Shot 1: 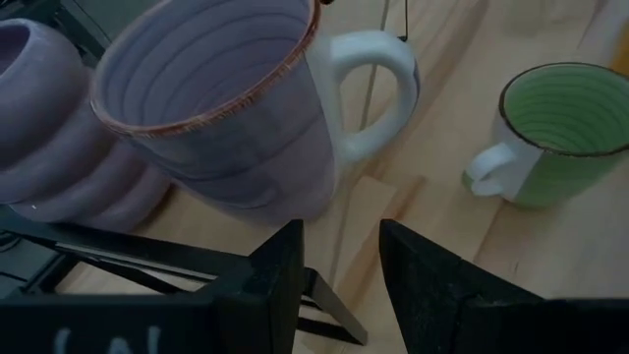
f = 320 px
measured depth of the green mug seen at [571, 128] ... 10.1 inches
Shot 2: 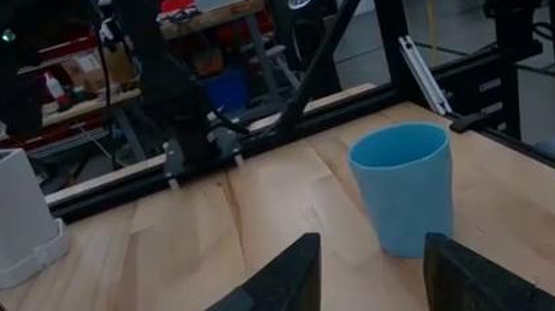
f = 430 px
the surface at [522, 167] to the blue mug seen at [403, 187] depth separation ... 4.3 inches
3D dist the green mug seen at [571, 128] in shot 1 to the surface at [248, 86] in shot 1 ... 10.3 inches
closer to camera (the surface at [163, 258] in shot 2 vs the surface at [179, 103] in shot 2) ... The surface at [163, 258] in shot 2
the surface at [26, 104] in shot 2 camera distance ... 11.6 inches
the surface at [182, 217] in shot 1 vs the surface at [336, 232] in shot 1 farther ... The surface at [182, 217] in shot 1
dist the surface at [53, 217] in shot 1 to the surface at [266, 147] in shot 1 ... 5.7 inches
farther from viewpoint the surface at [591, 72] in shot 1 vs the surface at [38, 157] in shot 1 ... The surface at [591, 72] in shot 1
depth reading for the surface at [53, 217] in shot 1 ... 6.7 inches
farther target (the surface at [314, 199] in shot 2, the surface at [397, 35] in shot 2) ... The surface at [397, 35] in shot 2
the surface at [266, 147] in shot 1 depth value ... 4.1 inches
